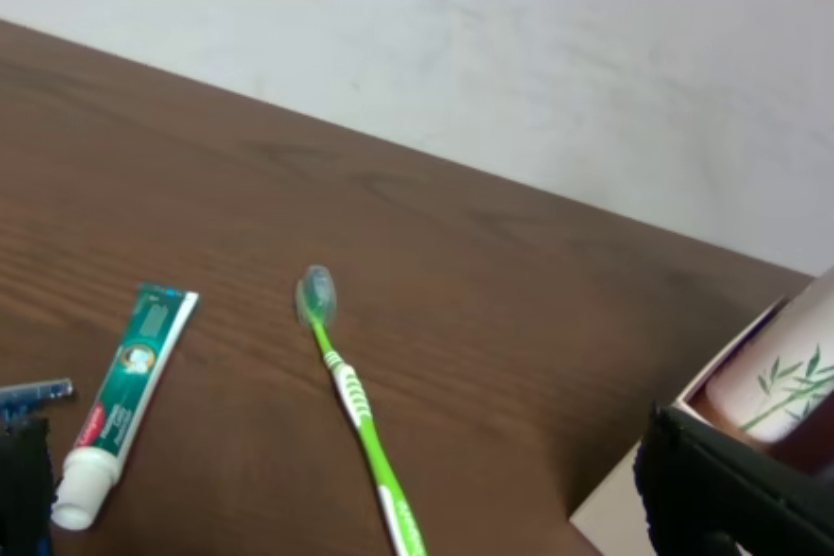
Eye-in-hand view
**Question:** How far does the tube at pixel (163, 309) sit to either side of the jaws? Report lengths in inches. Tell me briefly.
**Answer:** Just about 3.5 inches left.

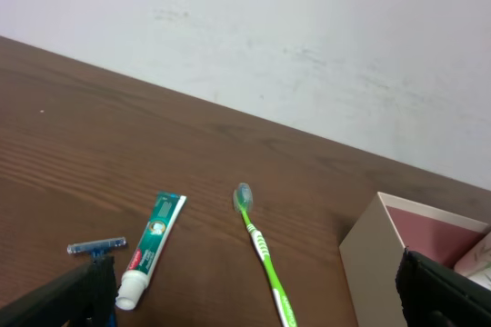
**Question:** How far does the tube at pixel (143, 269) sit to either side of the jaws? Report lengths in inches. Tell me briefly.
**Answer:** Just about 3.5 inches left.

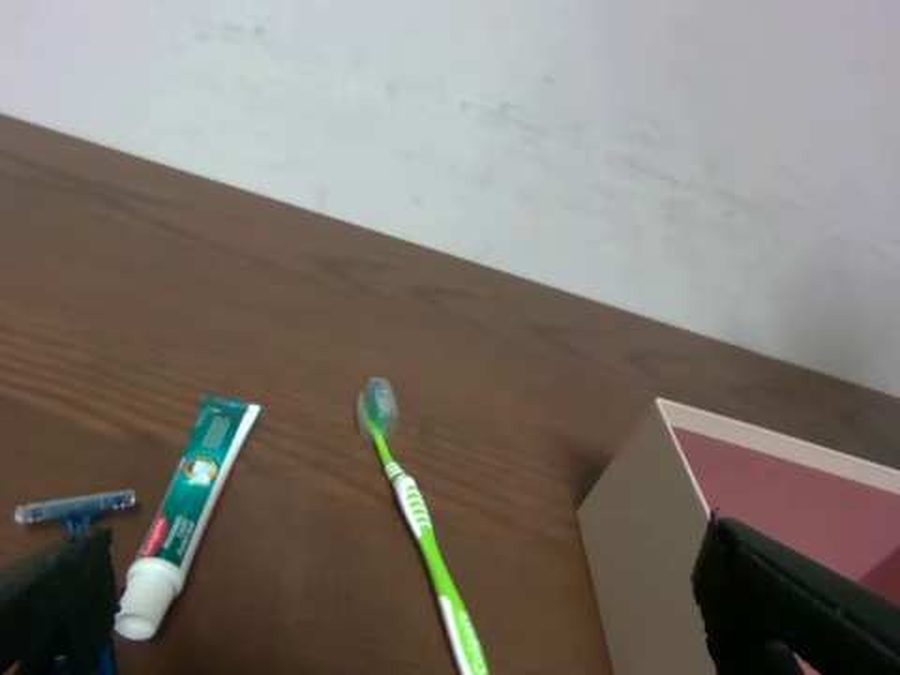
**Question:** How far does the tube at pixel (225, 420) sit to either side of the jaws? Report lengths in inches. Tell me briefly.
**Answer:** Just about 3.5 inches left.

